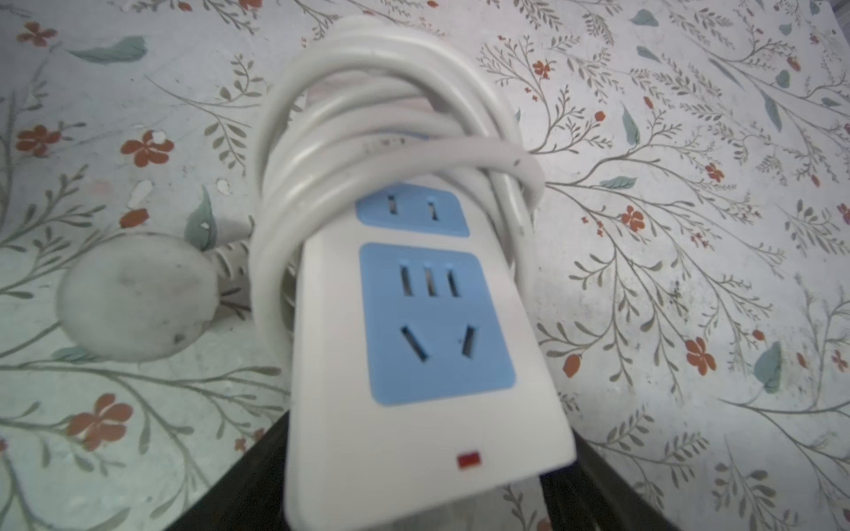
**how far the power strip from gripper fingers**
That's about 4.4 cm.

